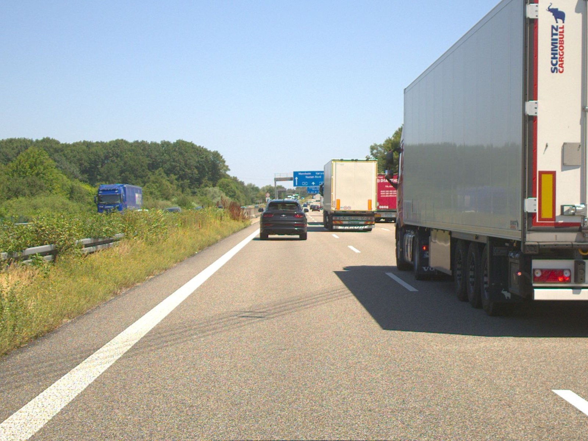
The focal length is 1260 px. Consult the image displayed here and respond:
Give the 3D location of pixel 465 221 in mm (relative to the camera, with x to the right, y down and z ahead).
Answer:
(2639, 7, 19393)

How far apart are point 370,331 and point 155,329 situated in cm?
262

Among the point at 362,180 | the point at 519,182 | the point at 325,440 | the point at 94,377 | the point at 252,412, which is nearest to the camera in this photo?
the point at 325,440

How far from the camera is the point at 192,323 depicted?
1602 cm

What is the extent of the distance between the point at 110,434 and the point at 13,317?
531 cm

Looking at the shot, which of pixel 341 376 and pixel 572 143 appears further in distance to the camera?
pixel 572 143

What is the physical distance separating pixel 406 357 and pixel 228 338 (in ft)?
8.41

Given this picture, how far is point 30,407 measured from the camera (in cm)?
953

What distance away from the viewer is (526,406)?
962cm

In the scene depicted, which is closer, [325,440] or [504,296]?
[325,440]

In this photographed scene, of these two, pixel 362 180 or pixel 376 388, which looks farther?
pixel 362 180

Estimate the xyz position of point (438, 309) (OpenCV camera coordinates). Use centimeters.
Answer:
(212, 129, 1845)

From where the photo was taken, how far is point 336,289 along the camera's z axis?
74.5 ft

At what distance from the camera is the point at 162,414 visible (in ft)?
30.2

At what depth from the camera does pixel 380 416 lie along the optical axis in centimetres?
916

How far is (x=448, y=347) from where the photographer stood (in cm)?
1358

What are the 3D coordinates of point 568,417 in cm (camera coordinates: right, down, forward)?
(200, 143, 917)

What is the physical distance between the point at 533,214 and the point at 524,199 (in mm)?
1081

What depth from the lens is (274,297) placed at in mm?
20670

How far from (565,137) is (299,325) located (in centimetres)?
489

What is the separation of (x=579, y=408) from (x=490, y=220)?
7.59 meters

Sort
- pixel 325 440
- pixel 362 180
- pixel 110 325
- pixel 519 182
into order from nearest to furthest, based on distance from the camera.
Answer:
1. pixel 325 440
2. pixel 519 182
3. pixel 110 325
4. pixel 362 180

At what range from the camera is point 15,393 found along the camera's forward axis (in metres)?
10.3
